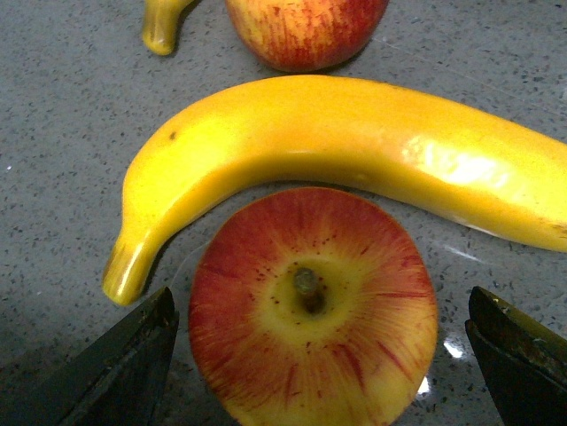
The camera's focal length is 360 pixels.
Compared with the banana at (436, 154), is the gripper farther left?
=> yes
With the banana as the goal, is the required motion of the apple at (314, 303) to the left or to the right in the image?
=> right
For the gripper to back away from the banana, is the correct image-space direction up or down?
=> down
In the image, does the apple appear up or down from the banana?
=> down
